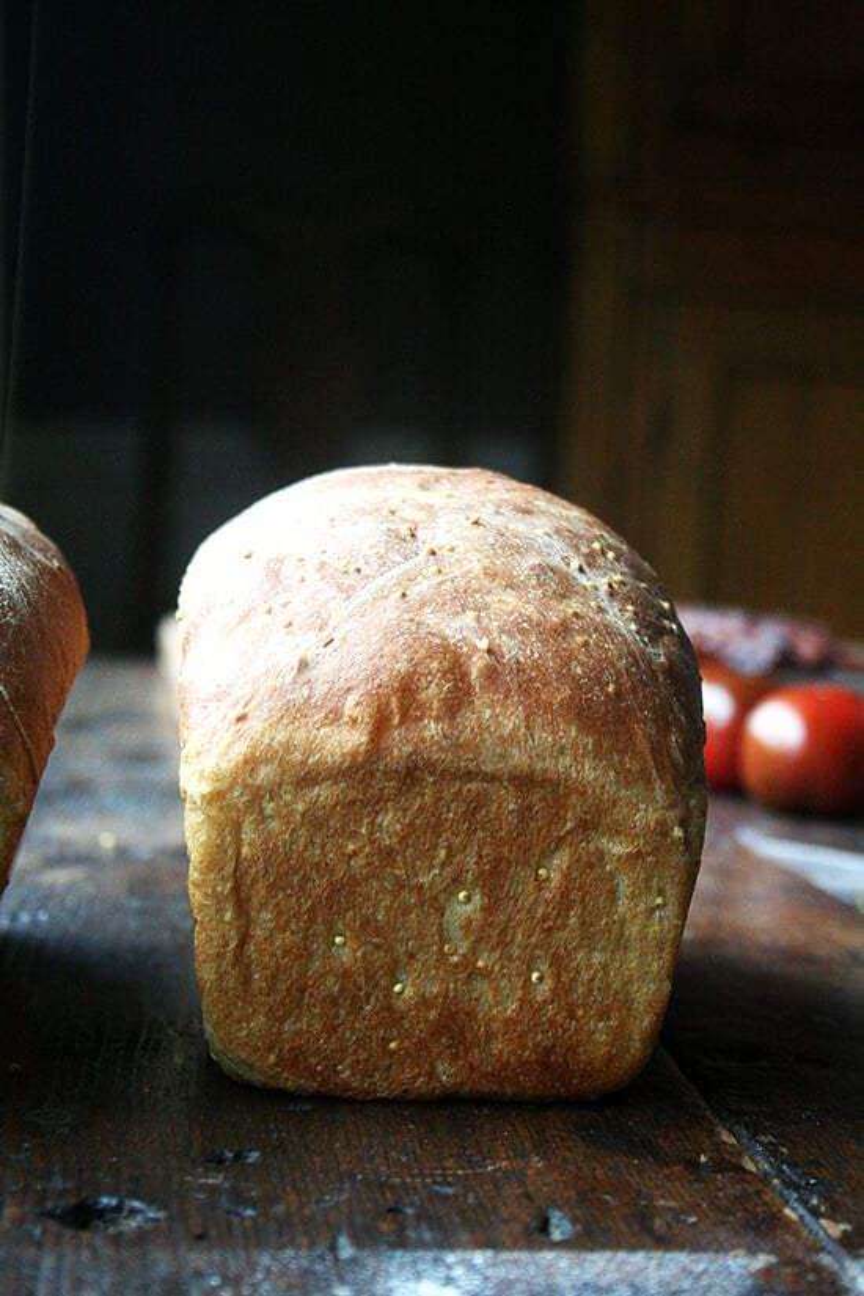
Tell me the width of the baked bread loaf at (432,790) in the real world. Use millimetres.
115 mm

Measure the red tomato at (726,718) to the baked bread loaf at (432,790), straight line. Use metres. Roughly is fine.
0.45 m

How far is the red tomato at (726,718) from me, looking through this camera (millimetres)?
909 mm

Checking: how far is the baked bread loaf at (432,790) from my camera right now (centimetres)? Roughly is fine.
48 cm

